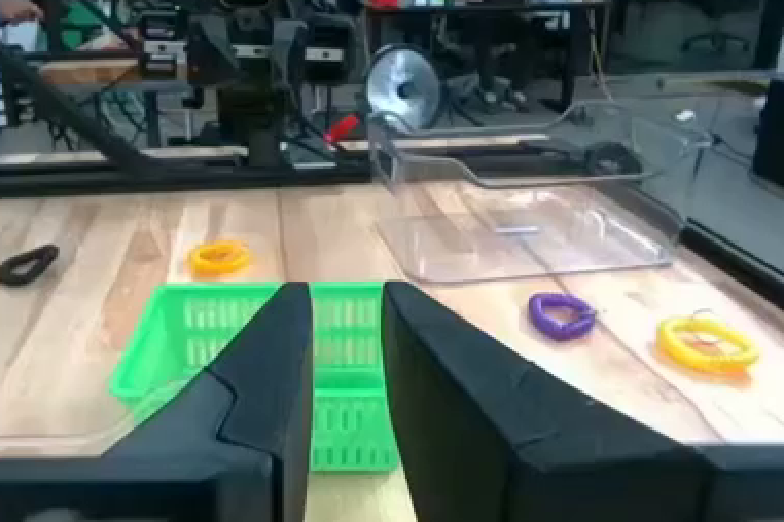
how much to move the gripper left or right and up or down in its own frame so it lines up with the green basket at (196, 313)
Left: 2.8 in, down: 6.0 in.
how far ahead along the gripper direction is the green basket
Approx. 10.5 in.
